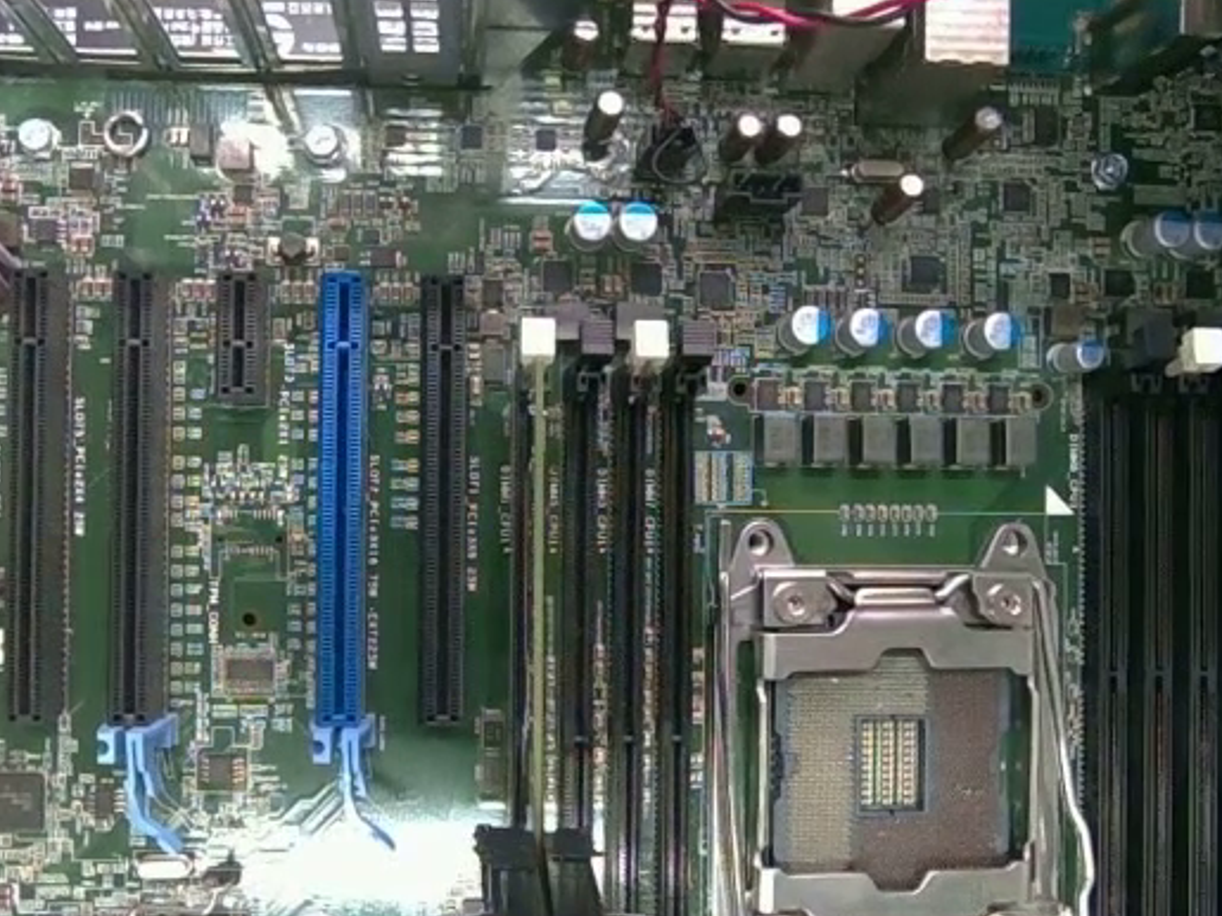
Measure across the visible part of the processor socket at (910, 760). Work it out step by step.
Actual size ~ 8.0 cm
Opposite edges: (708, 757), (1071, 764)
Size in pixels = sqrt((1071 - 708)**2 + (764 - 757)**2) = 363 px
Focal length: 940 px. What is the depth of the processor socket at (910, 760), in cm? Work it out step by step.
Distance = focal length * actual size / size in pixels = 940 * 8.0 / 363 = 20.7 cm
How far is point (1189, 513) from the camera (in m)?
0.202
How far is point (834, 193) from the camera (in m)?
0.203
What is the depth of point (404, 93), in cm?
19.8
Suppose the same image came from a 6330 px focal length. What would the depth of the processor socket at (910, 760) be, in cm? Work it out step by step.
Distance = focal length * actual size / size in pixels = 6330 * 8.0 / 363 = 139.5 cm
